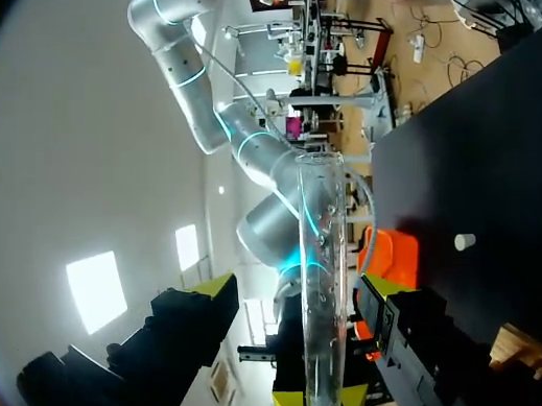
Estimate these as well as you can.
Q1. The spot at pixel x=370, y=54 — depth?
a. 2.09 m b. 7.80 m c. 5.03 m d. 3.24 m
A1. a

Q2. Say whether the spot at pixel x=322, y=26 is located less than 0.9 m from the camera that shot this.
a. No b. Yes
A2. a

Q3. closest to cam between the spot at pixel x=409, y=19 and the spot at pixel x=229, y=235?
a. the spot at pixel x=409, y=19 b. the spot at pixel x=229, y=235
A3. a

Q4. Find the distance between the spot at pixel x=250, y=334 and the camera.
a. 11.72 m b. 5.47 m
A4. b

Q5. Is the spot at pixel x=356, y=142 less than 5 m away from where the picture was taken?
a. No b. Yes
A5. b

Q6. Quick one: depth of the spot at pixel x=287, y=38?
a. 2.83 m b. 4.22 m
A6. b

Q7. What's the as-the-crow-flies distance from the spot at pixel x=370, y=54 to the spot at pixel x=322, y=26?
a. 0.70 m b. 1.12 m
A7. b

